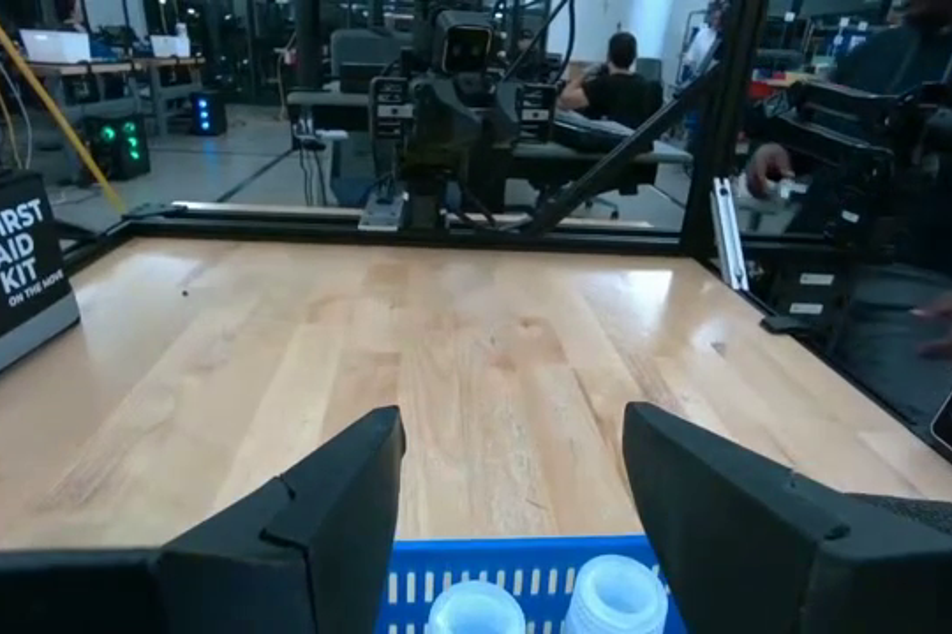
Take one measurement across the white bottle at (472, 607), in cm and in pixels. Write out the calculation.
Actual span ~ 3.0 cm
Edges: (432, 607), (519, 607)
Span in pixels = 519 - 432 = 87 px
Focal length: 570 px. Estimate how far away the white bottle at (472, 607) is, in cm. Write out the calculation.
Distance from the camera = focal length * actual span / span in pixels = 570 * 3.0 / 87 = 19.7 cm
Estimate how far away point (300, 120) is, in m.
1.105
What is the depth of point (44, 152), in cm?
413.5
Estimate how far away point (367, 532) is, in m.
0.081
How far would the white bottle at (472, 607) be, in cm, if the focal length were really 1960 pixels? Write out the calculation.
Distance from the camera = focal length * actual span / span in pixels = 1960 * 3.0 / 87 = 67.6 cm
